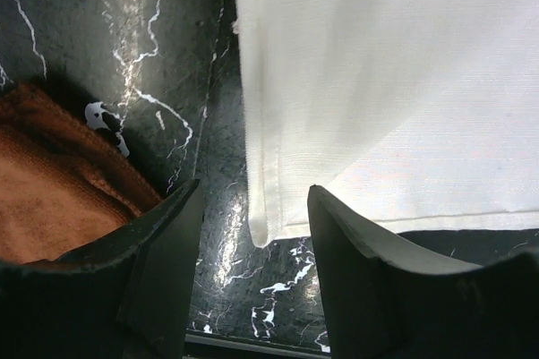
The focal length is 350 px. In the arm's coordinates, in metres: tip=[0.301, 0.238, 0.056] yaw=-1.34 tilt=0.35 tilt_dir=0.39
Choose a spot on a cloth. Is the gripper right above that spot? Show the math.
Cloth: at (390, 59)
Going straight down, the gripper lands at: (257, 145)
Error right in the image ≈ 0.062 m
Error up in the image ≈ 0.046 m
Image right, in the arm's axes = (cos(yaw), sin(yaw)) = (cos(-1.34), sin(-1.34)) = (0.229, -0.973)
Image up, in the arm's axes = (-sin(yaw), cos(yaw)) = (0.973, 0.229)
Move = error right × image right + error up × image up = 0.062 × (0.229, -0.973) + 0.046 × (0.973, 0.229) = (0.059, -0.050) m
Goal = tip + move = (0.301, 0.238) + (0.059, -0.050) = (0.360, 0.188) m
Length of the move = √(0.059² + (-0.050)²) = 0.077 m
Lined up (within 0.02 m)? 0.077 ≥ 0.02, so no
